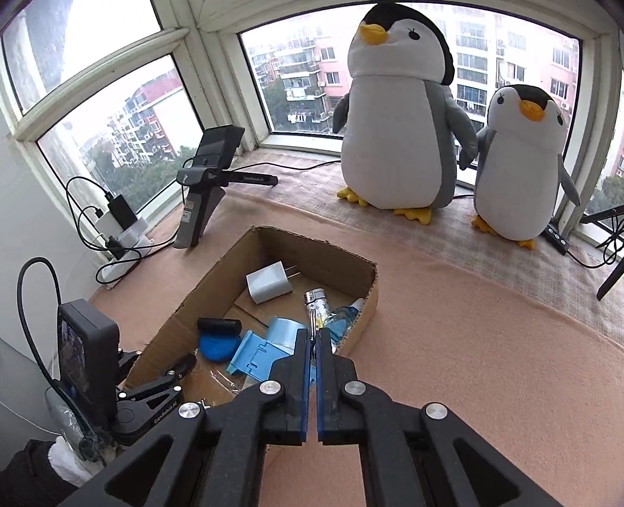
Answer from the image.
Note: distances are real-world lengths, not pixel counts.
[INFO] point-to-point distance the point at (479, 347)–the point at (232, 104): 64.9 centimetres.
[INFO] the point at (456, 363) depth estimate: 21.4 centimetres.
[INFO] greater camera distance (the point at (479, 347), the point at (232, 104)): The point at (232, 104).
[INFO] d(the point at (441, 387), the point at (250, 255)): 26.3 centimetres.
